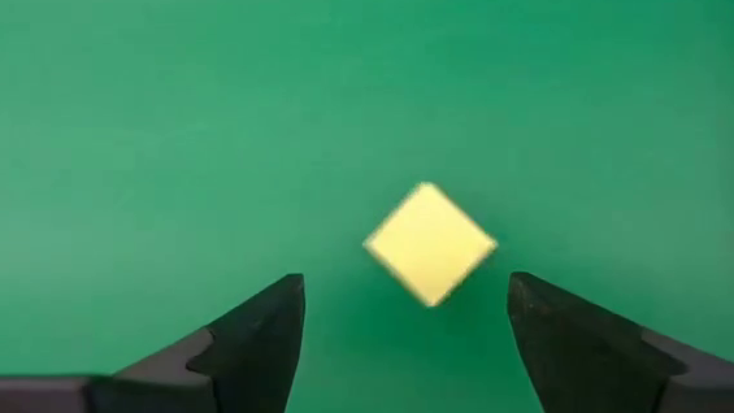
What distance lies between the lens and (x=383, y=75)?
162 millimetres

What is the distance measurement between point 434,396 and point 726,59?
150 mm

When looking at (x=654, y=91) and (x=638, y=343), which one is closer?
(x=638, y=343)

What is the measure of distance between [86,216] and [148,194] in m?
0.033

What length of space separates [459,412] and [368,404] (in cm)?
3.3

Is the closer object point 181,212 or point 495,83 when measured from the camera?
point 495,83

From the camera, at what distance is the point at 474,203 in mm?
151

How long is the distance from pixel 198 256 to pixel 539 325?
135 mm

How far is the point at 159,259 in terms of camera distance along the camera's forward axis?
0.574ft

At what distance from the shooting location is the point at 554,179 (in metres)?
0.146

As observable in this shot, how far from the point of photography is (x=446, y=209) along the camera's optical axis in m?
0.136

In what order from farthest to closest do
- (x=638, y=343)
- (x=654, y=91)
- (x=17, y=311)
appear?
(x=17, y=311), (x=654, y=91), (x=638, y=343)

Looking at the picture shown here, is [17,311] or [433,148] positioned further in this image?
[17,311]

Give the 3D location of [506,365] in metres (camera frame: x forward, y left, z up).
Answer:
(0.144, -0.048, -0.055)

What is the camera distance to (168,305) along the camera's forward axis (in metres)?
0.172

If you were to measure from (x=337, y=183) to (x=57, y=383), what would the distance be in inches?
5.16

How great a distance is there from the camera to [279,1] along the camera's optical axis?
6.85 inches

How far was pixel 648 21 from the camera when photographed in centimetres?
14.5

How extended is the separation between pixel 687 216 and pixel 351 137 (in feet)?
0.388

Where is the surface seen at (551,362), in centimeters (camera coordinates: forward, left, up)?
(8.3, -3.7, -3.2)

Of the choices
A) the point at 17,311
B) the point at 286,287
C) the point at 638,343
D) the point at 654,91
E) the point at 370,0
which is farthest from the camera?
the point at 17,311

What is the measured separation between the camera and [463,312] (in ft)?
0.488

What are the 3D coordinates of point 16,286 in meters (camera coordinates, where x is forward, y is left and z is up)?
(0.188, 0.161, -0.037)
